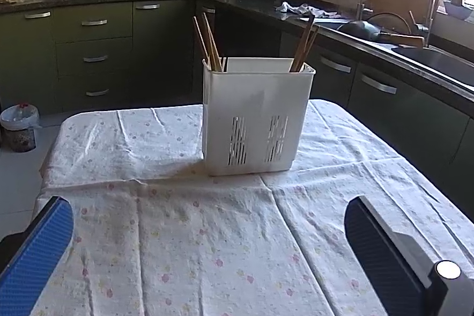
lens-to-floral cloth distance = 32 centimeters
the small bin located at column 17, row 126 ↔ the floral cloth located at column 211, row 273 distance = 169 centimeters
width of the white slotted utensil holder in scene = 14 centimeters
